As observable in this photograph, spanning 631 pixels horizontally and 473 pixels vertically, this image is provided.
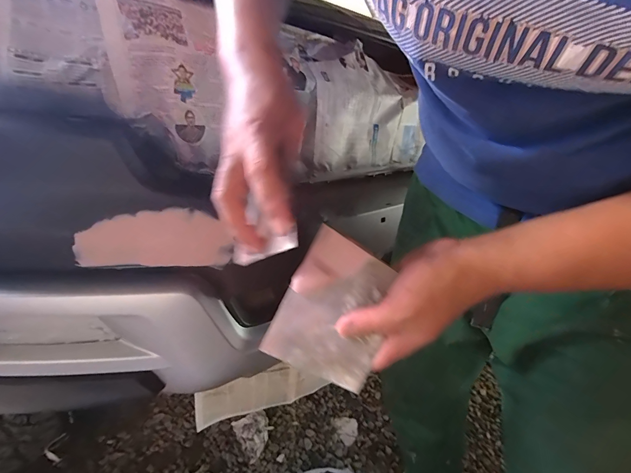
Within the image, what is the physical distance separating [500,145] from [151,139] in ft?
1.467

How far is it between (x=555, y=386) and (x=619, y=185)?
24.0 cm

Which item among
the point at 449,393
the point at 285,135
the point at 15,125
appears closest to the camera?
the point at 285,135

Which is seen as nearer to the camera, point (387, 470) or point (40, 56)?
point (40, 56)

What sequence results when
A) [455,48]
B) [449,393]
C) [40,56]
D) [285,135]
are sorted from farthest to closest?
[449,393], [40,56], [285,135], [455,48]

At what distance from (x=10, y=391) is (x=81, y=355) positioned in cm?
17.6

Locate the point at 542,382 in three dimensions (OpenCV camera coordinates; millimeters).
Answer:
(269, 174, 385)

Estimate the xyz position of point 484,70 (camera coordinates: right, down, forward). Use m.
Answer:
(0.110, -0.108, 0.212)

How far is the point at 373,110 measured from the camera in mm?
715

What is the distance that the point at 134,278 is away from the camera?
1.525ft

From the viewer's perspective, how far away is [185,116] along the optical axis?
0.459 meters

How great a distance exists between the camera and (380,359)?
266 mm

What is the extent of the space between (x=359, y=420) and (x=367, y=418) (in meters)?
0.030

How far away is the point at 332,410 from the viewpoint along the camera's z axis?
115.3cm

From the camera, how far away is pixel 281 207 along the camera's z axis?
22.8 cm

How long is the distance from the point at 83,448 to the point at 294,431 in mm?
650

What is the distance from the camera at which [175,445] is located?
3.356ft

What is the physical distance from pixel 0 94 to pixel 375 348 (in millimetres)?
564

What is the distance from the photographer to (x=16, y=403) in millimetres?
539

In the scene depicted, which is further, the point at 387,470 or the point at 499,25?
the point at 387,470

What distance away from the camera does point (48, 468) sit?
0.942m

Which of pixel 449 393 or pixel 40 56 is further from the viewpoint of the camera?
pixel 449 393

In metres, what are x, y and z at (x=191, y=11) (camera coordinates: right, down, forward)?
(-0.173, -0.313, 0.452)
